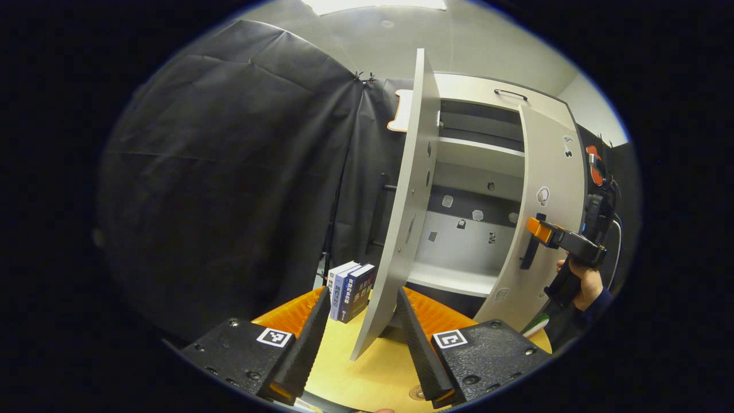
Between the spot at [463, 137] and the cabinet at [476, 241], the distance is 47.7 cm.
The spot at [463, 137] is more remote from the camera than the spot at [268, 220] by 8.5 cm.
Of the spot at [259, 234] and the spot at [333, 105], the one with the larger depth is the spot at [333, 105].
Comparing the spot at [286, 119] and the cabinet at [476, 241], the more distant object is the cabinet at [476, 241].
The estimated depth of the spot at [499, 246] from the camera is 55.1 cm.
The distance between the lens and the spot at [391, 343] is 45.9 cm.
